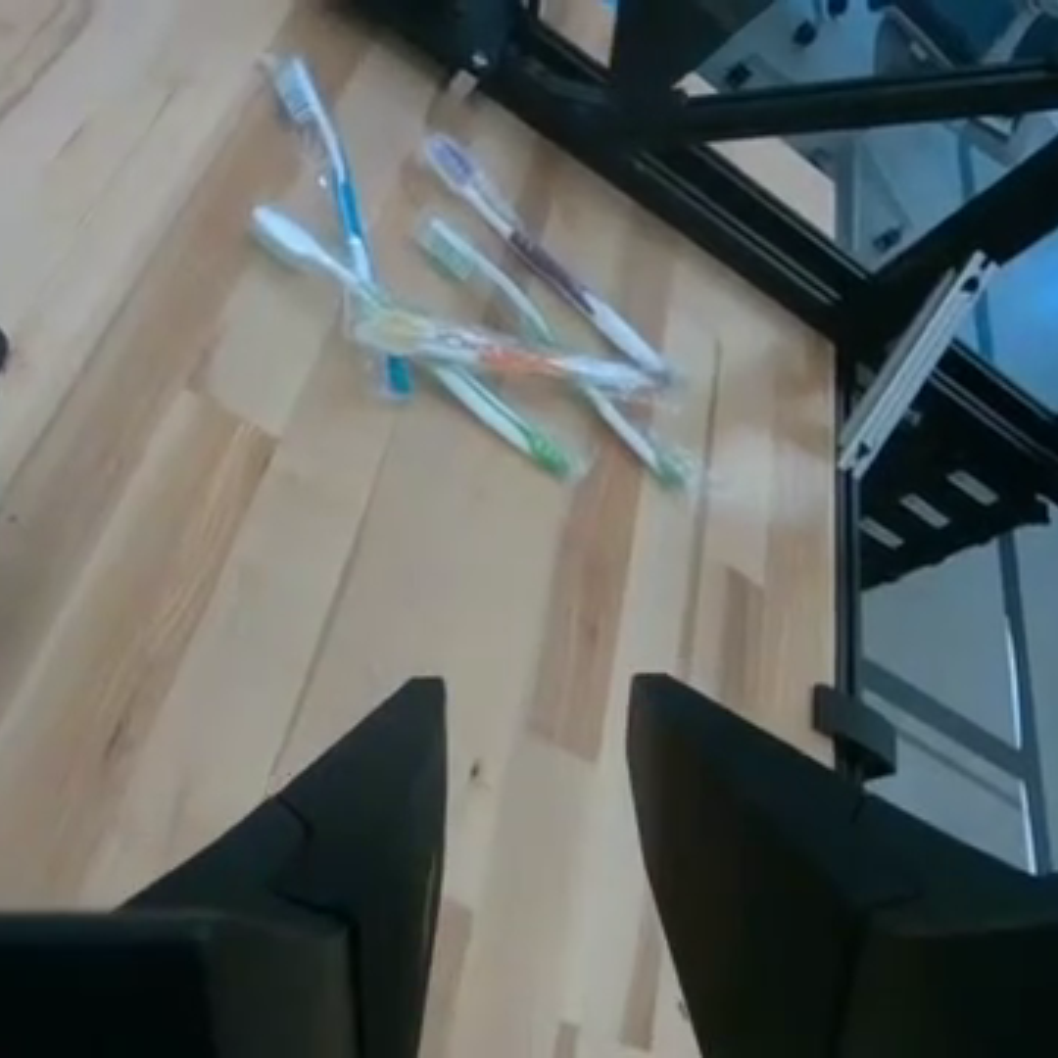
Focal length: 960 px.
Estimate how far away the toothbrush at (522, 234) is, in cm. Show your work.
Real size ≈ 18.4 cm
Edge pixels: (427, 139), (666, 378)
Size in pixels = √((666 - 427)² + (378 - 139)²) = 338 px
Depth = focal length × real size / size in pixels = 960 × 18.4 / 338 = 52.3 cm
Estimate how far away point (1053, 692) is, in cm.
224.5
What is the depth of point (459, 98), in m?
0.544
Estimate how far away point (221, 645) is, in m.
0.341
